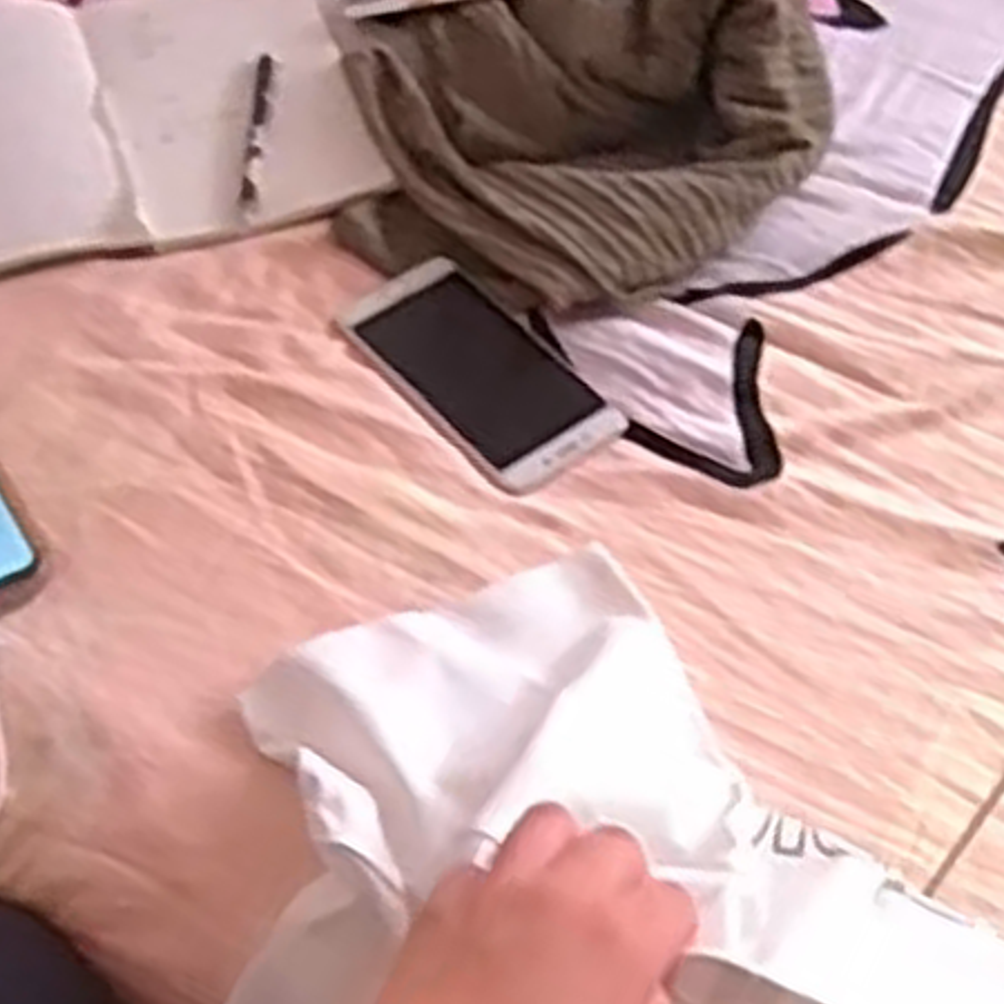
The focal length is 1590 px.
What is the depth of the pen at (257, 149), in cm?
88.1
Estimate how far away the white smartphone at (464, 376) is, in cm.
79.0
